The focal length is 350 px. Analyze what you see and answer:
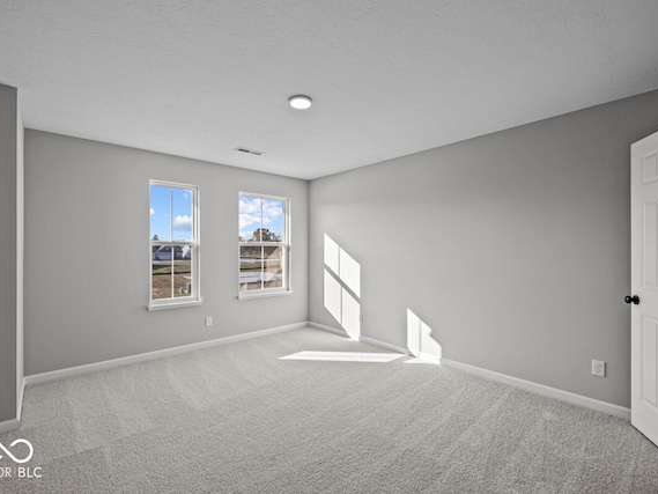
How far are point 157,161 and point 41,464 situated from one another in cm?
316

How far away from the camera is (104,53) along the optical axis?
6.78 ft

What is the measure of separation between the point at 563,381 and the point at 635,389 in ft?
1.76

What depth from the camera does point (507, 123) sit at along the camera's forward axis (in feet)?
10.8

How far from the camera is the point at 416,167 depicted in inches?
167

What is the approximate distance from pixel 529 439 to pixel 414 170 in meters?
2.92

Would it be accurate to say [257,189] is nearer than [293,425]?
No

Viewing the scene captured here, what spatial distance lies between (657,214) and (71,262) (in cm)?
503

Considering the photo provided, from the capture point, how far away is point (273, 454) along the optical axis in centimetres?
226

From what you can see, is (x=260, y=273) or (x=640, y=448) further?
(x=260, y=273)

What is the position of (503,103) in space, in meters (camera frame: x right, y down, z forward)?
(1.40, -1.15, 2.85)

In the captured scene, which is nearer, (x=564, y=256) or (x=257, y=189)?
(x=564, y=256)

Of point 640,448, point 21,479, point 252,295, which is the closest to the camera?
point 21,479

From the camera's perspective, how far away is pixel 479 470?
2115mm

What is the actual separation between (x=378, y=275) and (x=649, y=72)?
315cm

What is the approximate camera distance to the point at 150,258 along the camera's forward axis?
4.16 metres

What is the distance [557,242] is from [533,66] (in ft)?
5.13

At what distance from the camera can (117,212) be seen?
388 cm

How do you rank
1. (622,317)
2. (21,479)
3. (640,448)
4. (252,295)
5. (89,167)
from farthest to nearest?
(252,295), (89,167), (622,317), (640,448), (21,479)

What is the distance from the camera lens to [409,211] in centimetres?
433

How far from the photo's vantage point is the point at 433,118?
315 centimetres

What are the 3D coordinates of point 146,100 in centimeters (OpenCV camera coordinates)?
(-143, -115, 270)

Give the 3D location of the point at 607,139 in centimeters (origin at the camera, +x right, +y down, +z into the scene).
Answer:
(221, -86, 284)
